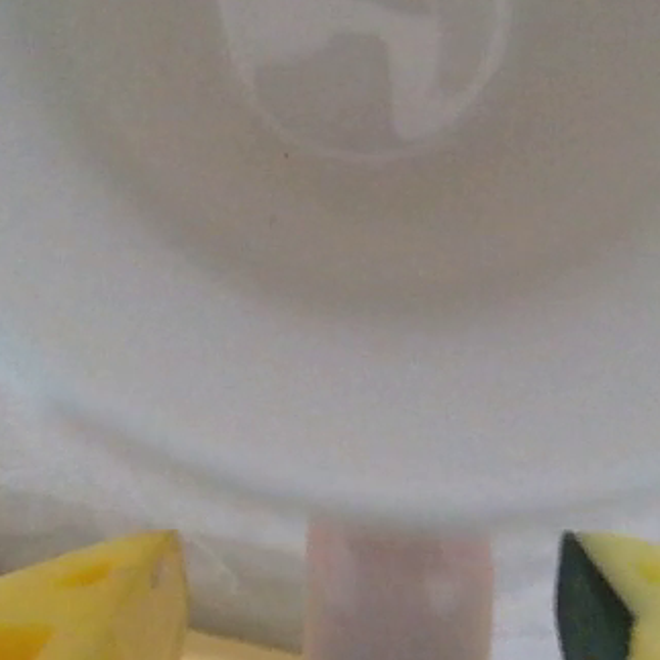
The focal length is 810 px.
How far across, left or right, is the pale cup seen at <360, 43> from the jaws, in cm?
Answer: 0.2 centimetres to the left
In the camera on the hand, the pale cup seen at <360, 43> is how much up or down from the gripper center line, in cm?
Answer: 4.6 centimetres up
